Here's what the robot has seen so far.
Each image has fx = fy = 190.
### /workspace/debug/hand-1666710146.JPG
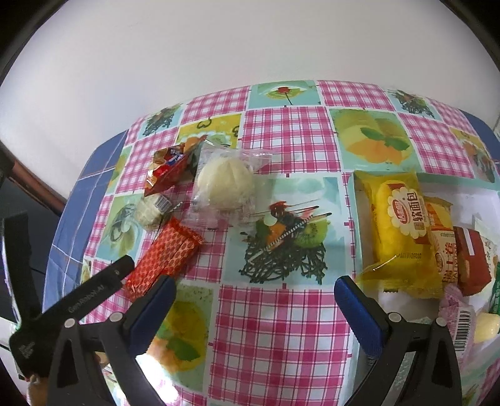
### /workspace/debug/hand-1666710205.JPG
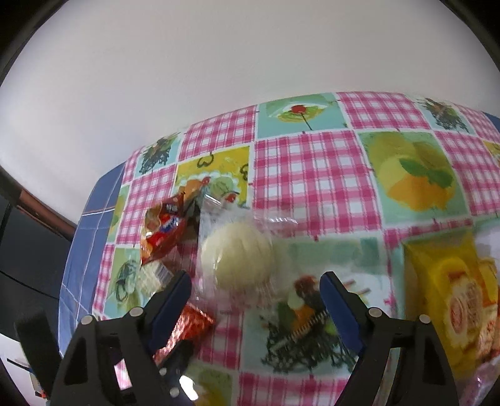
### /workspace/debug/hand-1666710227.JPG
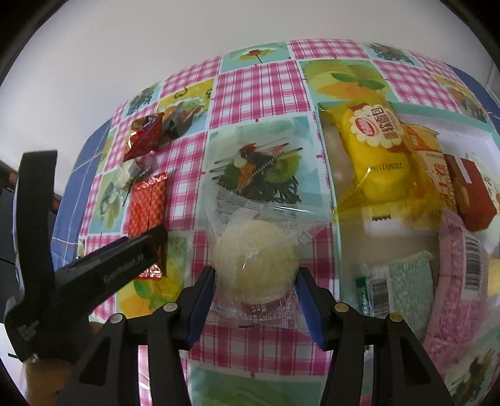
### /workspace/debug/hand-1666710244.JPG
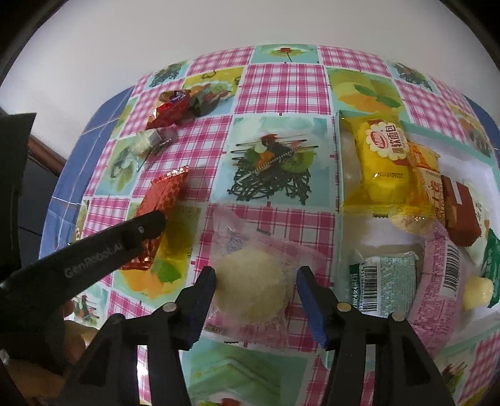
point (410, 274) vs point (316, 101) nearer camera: point (410, 274)
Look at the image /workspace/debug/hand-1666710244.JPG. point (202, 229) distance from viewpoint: 18.4 centimetres
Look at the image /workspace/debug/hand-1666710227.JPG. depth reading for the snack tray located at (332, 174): 15.0 centimetres
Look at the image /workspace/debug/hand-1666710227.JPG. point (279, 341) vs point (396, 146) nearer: point (396, 146)
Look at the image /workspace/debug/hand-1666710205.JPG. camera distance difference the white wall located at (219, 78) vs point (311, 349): 10.6 centimetres
